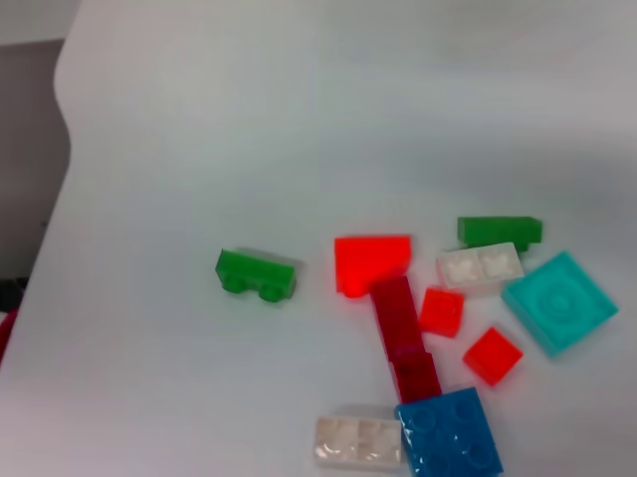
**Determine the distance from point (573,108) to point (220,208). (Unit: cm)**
about 17.7 centimetres

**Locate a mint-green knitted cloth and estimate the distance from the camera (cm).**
This image doesn't seem to have a mint-green knitted cloth in it.

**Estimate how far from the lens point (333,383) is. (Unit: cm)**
about 24.2 centimetres

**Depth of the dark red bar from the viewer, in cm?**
about 24.0 centimetres

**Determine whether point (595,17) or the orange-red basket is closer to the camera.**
This image doesn't seem to have an orange-red basket in it.

